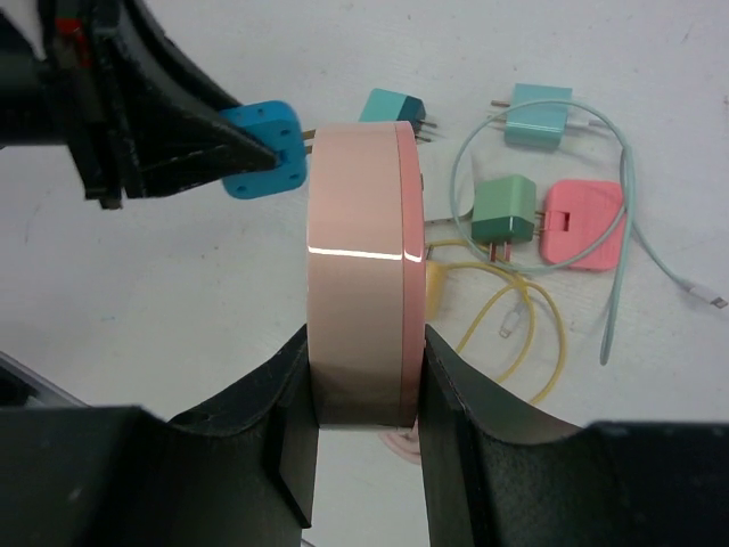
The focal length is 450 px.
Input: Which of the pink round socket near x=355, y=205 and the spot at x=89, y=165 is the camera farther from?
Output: the spot at x=89, y=165
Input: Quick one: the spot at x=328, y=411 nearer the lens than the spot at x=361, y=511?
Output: yes
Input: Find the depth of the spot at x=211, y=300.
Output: 40.5 centimetres
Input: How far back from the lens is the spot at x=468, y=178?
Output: 34.7 centimetres
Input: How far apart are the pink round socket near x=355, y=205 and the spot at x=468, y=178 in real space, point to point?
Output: 26.2 centimetres
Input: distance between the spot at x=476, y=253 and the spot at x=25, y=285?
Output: 45.8 centimetres
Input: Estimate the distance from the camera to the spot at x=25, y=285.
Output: 46.1 centimetres
